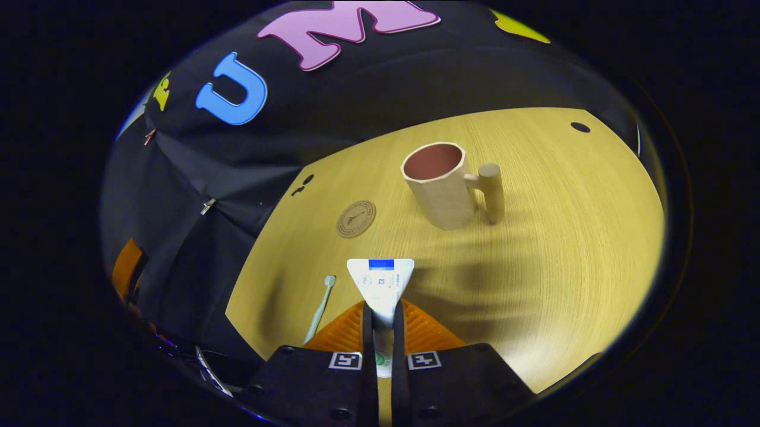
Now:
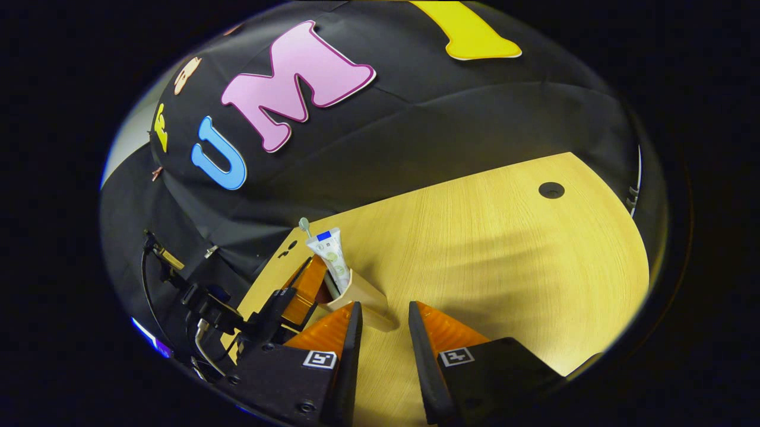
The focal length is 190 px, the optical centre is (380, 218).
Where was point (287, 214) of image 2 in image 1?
[300, 147]
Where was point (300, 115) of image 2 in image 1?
[356, 37]
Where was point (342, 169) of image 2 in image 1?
[386, 90]
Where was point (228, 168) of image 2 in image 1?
[242, 99]
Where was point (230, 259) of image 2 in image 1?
[230, 212]
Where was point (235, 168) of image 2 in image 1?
[252, 97]
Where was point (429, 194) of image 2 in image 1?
[471, 122]
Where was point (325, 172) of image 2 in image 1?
[366, 93]
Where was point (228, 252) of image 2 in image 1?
[227, 205]
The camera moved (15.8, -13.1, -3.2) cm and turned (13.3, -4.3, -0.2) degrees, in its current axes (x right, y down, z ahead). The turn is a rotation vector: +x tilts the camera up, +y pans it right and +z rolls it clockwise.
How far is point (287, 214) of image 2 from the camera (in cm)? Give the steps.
In image 1: (300, 147)
Lens distortion: too large to triangulate
Depth by eye: about 75.0 cm
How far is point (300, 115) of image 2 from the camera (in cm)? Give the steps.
In image 1: (356, 37)
Lens distortion: too large to triangulate
Depth by eye: about 36.5 cm
